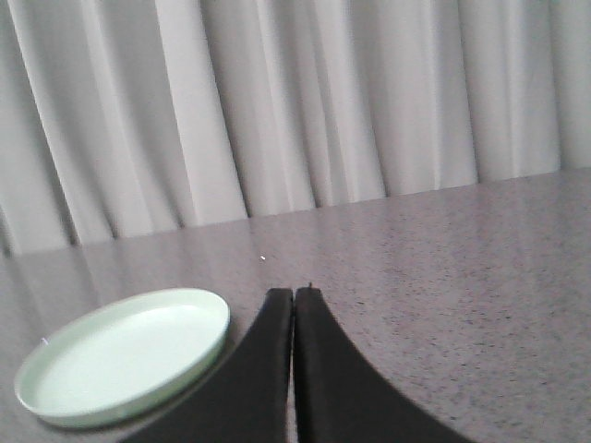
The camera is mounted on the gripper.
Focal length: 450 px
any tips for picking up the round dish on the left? Grip it by the rim and keep it level as you lift.
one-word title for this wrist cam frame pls Tabletop
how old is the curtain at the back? I can't tell the curtain's age from a photo.
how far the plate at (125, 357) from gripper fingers I'd put it at 13.5 in.
